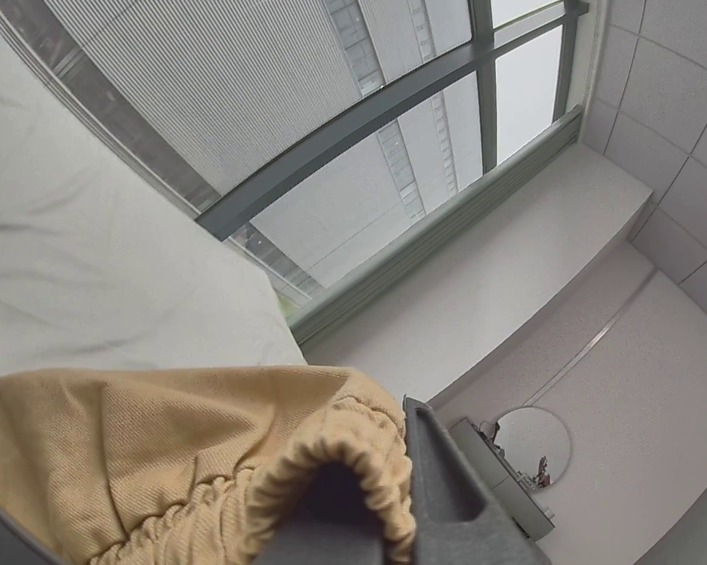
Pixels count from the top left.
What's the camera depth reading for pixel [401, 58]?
1.20 m

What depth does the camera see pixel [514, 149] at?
1.98 m

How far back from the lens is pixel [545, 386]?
2.19 m

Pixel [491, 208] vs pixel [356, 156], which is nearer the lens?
pixel [356, 156]

